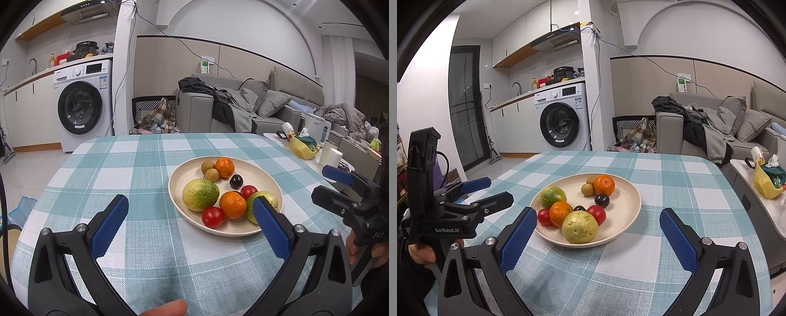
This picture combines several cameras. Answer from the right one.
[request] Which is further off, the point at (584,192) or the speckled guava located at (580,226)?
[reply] point at (584,192)
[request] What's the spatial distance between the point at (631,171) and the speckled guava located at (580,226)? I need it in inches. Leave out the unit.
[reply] 10.1
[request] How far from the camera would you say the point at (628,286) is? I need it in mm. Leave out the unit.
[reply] 129
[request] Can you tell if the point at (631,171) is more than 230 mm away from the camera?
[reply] Yes
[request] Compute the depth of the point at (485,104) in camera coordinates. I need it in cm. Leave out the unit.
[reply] 176.0
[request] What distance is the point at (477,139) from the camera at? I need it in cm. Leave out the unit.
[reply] 180.8
